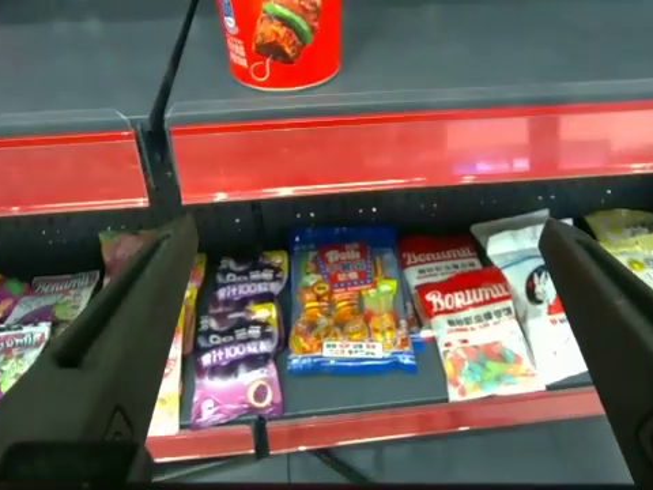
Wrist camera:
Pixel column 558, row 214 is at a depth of 29.1 inches.
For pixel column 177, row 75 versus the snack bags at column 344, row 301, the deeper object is the snack bags at column 344, row 301.
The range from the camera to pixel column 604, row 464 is 34.3 inches.
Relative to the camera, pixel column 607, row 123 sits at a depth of 10.8 inches.
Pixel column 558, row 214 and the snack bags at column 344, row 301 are 16.3 inches apart.
